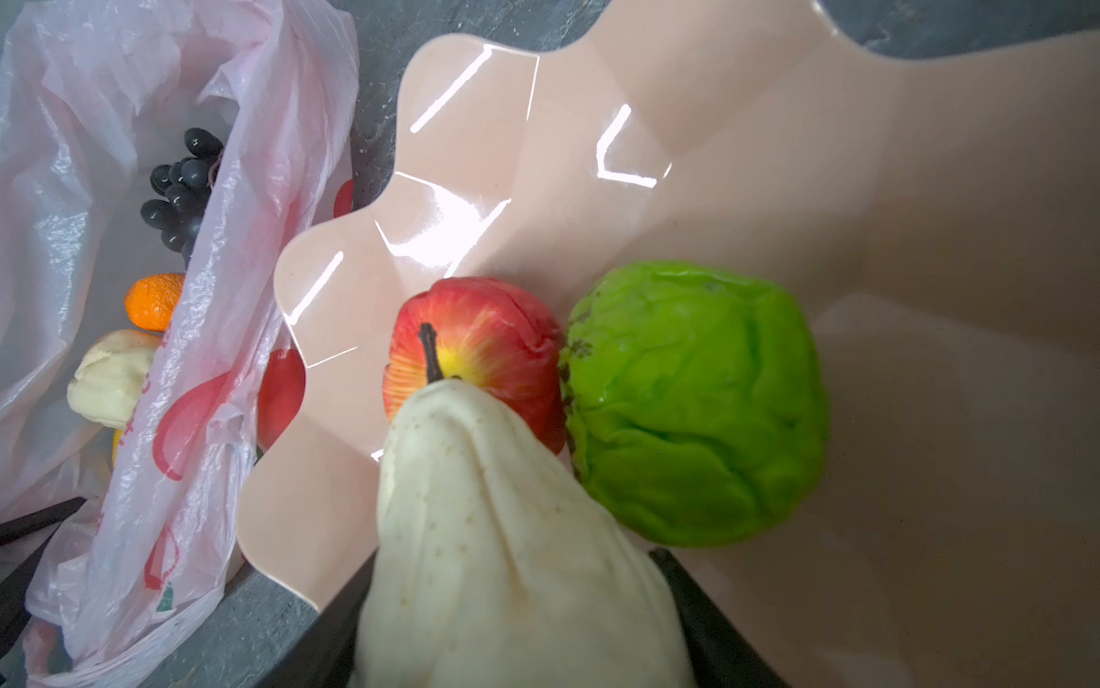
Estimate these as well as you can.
<question>Tell me which of the red apple at (498,331) and the bumpy green fruit sits nearer to the lens. Tell me briefly.</question>
<answer>the bumpy green fruit</answer>
<question>How far off is the red apple at (498,331) from the bumpy green fruit at (693,393)? Tell me briefly.</question>
<answer>5 cm</answer>
<question>Does the bumpy green fruit stretch wider than 2.3 cm? True or false?</question>
<answer>True.</answer>
